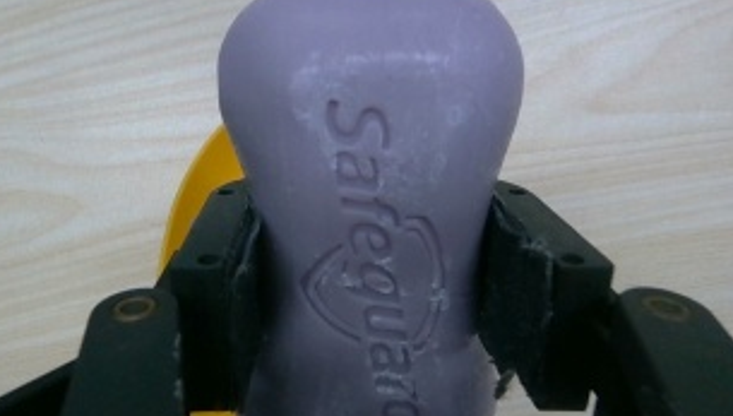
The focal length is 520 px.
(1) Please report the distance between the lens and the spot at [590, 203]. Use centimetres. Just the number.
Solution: 20.4
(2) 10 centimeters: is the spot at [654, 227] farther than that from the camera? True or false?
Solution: True
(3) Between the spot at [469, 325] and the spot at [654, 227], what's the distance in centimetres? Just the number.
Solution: 14.7
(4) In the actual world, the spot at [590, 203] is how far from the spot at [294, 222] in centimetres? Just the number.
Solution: 15.7
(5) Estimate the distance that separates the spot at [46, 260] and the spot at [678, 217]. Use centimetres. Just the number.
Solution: 24.3
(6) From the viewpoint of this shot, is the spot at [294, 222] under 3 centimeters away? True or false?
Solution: False
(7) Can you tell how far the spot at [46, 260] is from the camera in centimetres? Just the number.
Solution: 19.6
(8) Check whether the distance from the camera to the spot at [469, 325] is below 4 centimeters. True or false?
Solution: False
